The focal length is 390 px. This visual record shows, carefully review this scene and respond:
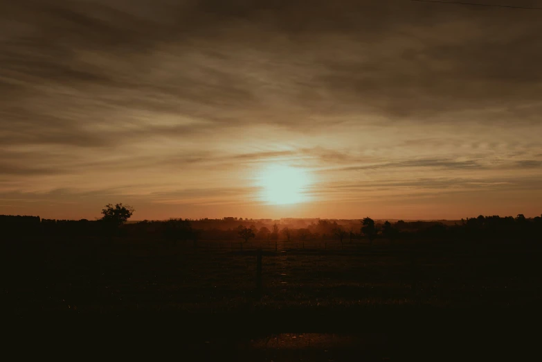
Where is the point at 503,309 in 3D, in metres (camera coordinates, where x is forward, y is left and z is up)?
(10.71, -6.39, -3.53)

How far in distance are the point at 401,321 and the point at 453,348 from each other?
78.8 inches

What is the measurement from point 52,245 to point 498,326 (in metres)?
76.3

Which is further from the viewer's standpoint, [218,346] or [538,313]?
[538,313]

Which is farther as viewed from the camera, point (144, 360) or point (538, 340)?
point (538, 340)

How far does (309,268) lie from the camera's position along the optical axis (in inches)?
1426

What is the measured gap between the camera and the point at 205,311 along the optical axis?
10.3 metres

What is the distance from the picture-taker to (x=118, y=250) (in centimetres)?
6369

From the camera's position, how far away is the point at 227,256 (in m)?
51.9

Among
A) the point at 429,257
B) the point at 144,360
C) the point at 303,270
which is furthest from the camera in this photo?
the point at 429,257

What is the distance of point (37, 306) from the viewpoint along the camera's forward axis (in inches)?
472

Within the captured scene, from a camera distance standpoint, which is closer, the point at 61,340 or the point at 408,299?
the point at 61,340

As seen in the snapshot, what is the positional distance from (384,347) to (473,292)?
13003 millimetres

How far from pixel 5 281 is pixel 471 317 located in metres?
28.2

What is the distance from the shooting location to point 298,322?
32.5 ft

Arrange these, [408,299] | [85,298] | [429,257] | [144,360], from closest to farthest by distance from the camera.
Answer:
[144,360]
[408,299]
[85,298]
[429,257]

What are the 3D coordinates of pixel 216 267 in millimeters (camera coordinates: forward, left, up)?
(37656, 5283, -8326)

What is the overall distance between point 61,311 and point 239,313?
189 inches

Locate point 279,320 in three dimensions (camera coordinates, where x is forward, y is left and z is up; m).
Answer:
(9.95, -0.21, -3.56)

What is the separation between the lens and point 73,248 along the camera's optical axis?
2549 inches

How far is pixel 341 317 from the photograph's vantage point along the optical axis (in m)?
10.2

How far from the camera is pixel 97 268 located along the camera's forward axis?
36.0 m

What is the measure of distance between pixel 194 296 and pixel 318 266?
69.5ft
